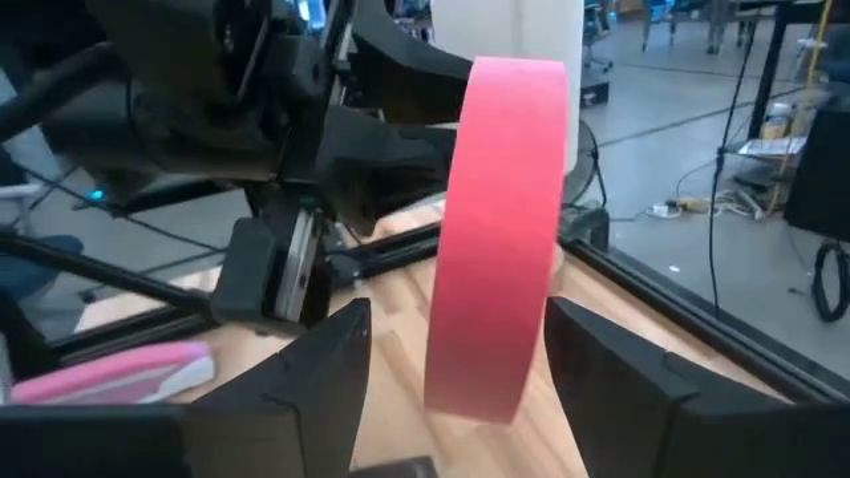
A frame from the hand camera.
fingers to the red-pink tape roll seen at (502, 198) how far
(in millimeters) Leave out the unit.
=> 39
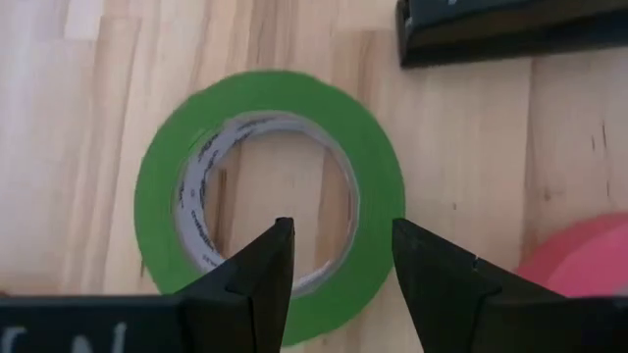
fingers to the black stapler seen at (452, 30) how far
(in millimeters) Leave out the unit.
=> 101
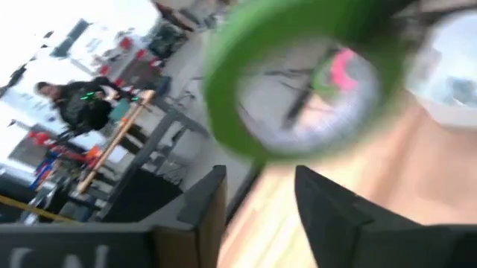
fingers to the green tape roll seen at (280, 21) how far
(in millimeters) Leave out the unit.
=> 77
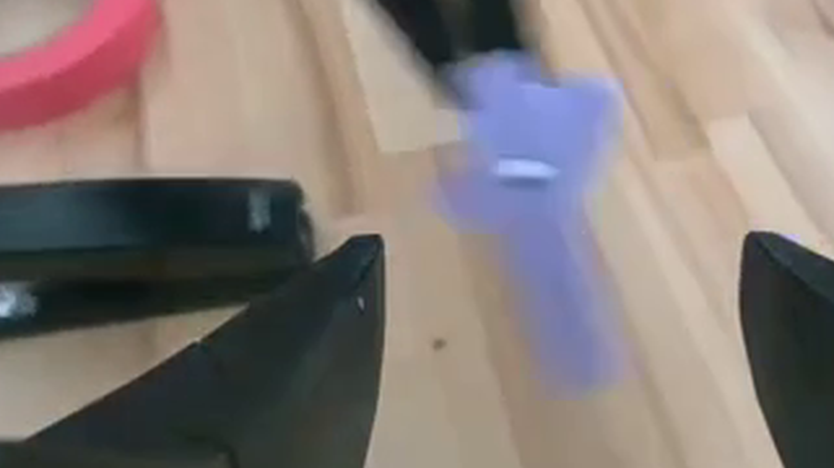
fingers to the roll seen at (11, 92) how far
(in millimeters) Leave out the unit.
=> 309
